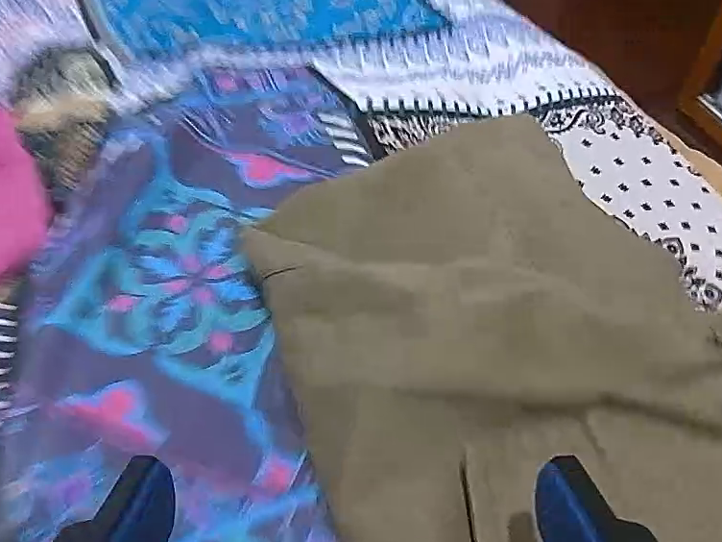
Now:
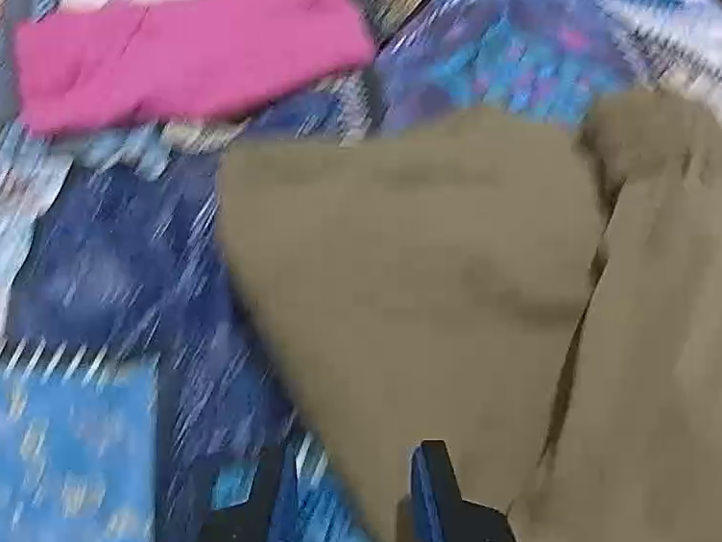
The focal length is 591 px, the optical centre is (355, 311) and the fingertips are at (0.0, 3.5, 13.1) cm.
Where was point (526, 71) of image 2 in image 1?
[190, 250]
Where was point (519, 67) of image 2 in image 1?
[182, 245]
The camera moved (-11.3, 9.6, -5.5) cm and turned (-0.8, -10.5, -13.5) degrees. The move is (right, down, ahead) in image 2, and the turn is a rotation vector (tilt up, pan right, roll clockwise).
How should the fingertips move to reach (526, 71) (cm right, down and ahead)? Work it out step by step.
Match in image 1: (190, 250)
Lens distortion: too large to triangulate
Depth: about 29.5 cm
Right of the camera: about 9.4 cm
Down from the camera: about -13.1 cm
From the fingertips = (right, down, depth) - fingertips = (9.4, -13.1, 29.5) - (0.0, 3.5, 13.1) = (9.4, -16.6, 16.4) cm
Between the fingers? no
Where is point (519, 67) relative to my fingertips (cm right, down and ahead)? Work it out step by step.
Match in image 1: (182, 245)
Lens distortion: too large to triangulate
Depth: about 29.6 cm
Right of the camera: about 9.0 cm
Down from the camera: about -13.4 cm
From the fingertips = (right, down, depth) - fingertips = (9.0, -13.4, 29.6) - (0.0, 3.5, 13.1) = (9.0, -16.9, 16.5) cm
Between the fingers? no
